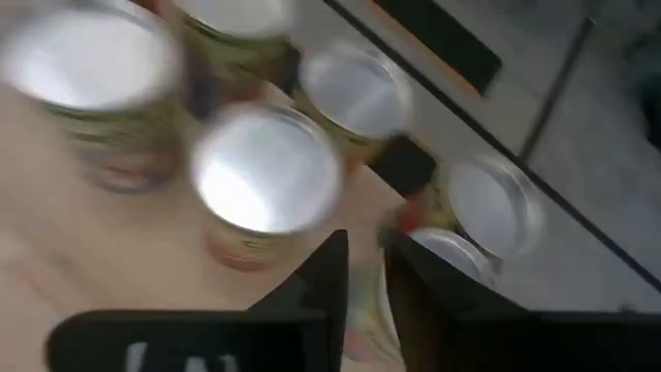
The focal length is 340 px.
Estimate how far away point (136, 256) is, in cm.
34.1
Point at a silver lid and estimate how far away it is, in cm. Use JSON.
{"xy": [354, 84], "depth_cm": 19.7}
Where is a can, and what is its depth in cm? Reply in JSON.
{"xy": [266, 174], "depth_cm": 16.5}
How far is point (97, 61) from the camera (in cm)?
15.7
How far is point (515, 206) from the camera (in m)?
0.198
